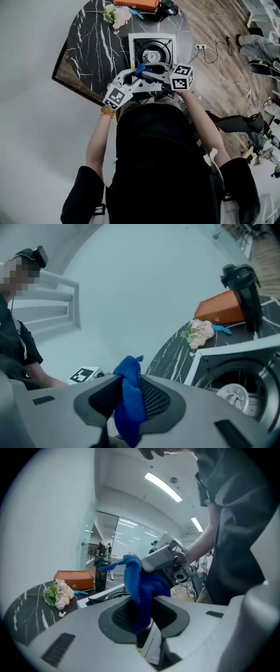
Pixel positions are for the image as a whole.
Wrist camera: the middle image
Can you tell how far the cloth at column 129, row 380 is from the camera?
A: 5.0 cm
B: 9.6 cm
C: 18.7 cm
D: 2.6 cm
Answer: B
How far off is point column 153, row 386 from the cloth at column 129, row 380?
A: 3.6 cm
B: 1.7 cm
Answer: A
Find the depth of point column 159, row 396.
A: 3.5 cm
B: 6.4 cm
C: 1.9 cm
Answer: B
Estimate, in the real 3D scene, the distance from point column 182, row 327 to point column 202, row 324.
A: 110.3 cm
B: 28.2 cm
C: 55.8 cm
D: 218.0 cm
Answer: B
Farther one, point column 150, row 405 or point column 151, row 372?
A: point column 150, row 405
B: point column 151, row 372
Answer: B
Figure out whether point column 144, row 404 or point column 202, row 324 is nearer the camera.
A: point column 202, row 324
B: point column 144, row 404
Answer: B
